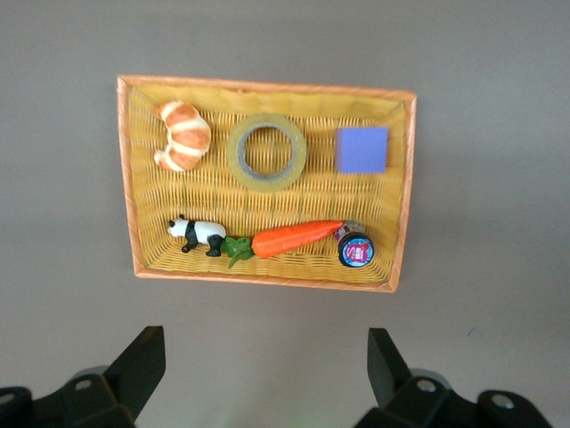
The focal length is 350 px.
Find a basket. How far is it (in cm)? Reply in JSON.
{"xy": [207, 193], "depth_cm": 54.3}
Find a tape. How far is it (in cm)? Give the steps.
Location: (258, 182)
Endpoints: (227, 152), (305, 152)
Size in pixels = 305 − 227 = 78 px
Actual size ≈ 10.9 cm
Depth = focal length × actual size ÷ size in pixels = 350 × 10.9 ÷ 78 = 48.9 cm
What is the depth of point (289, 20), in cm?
49.0
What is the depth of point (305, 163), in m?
0.485
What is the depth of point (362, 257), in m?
0.474
